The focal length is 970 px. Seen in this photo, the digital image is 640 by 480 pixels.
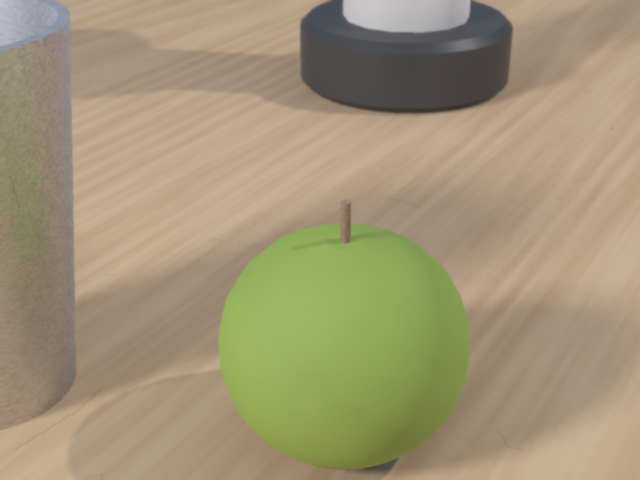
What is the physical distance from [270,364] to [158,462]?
5.1 centimetres

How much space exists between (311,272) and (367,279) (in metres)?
0.01

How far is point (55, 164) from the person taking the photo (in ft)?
0.77

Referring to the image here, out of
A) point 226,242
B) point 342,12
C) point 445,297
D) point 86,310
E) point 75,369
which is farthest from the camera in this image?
point 342,12

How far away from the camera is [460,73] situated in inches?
18.21

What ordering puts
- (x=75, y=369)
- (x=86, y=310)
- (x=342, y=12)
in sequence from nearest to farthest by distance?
(x=75, y=369) → (x=86, y=310) → (x=342, y=12)

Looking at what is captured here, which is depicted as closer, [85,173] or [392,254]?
[392,254]

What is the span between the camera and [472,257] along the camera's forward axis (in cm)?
34.0

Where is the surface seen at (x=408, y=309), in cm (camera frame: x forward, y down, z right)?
(21.5, 1.5, 2.0)

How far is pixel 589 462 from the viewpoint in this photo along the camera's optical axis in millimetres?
244

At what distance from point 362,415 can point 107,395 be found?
0.09m

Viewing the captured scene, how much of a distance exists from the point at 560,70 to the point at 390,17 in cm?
11.7

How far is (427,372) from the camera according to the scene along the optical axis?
8.48 inches

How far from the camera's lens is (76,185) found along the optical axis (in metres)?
0.40

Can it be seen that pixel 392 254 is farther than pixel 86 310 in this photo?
No

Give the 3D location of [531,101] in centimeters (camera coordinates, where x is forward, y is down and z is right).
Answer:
(48.7, -7.0, 10.7)

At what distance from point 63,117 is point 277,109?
0.814 feet

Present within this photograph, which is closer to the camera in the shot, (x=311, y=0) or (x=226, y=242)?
(x=226, y=242)

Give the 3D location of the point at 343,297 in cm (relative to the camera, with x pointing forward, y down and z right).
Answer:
(21.3, 1.3, 0.5)

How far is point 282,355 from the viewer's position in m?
0.21

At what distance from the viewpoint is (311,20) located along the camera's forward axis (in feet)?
1.61

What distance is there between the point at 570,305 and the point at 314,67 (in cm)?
22.0

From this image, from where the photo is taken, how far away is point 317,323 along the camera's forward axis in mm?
211
